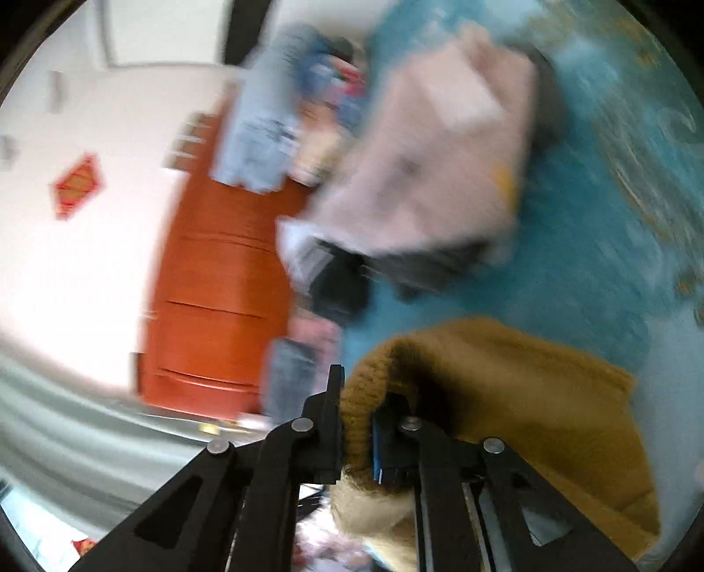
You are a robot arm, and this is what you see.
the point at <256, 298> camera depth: 102 cm
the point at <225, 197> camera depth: 102 cm
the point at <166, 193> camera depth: 104 cm
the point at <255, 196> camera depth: 108 cm
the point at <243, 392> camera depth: 95 cm
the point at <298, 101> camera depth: 70 cm
